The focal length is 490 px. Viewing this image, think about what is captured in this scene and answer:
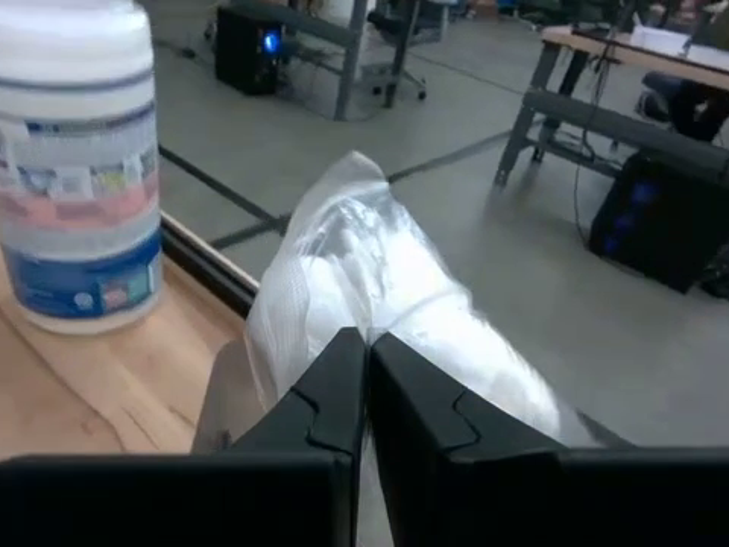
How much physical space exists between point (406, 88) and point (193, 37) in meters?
1.935

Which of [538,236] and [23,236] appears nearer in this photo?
[23,236]

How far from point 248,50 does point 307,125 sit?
746mm

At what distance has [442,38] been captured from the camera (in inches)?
199.17

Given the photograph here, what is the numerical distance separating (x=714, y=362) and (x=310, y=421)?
2345mm

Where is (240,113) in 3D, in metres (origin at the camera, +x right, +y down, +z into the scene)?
(-0.791, -1.021, 3.090)

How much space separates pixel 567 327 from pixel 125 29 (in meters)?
1.959

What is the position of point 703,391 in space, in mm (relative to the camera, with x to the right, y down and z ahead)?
(1188, 414, 1825)

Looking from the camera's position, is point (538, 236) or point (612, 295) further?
point (538, 236)

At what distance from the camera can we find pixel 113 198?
295mm

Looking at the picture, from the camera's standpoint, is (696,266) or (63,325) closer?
(63,325)

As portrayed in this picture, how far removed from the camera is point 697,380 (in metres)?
1.865

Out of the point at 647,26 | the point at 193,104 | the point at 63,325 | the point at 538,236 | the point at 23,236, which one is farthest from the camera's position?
the point at 193,104

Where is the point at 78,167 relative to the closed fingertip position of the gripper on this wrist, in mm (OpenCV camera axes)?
(-166, -78, 161)

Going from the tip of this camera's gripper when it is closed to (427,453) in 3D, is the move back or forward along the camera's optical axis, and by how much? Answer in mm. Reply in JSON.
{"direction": "back", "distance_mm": 43}

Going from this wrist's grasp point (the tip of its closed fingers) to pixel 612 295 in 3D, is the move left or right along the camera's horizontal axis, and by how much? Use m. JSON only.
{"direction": "right", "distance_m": 1.062}

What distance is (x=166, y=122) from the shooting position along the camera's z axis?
2.767 metres

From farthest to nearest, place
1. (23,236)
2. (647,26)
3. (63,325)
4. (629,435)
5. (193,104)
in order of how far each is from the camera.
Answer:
(193,104)
(647,26)
(629,435)
(63,325)
(23,236)

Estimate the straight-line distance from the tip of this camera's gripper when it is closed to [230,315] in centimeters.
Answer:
30.7

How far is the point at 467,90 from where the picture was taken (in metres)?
4.392

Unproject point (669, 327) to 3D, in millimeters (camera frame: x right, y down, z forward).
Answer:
(1230, 219, 2098)

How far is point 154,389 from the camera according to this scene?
0.321 m

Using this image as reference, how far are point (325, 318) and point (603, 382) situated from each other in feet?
6.091

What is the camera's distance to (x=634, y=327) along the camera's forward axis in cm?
205.6

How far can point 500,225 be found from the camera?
252.7cm

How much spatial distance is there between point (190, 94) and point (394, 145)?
139.9cm

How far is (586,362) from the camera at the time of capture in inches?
71.68
